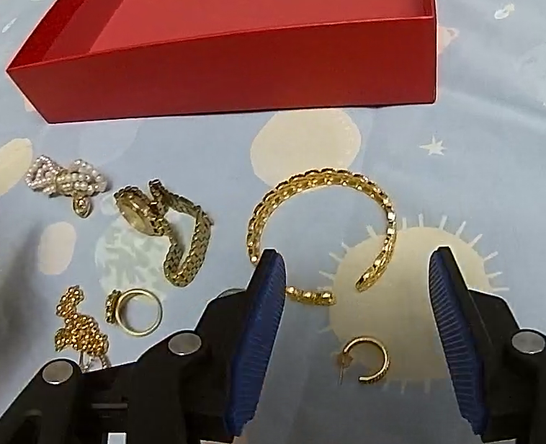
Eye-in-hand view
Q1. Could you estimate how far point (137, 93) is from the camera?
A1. 22.0 centimetres

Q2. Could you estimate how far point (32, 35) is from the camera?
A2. 23.6 centimetres

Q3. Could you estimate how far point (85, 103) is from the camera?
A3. 23.5 centimetres

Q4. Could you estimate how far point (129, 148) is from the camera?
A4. 23.0 centimetres

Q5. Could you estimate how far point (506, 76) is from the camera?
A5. 18.4 centimetres

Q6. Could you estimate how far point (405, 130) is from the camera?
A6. 18.8 centimetres

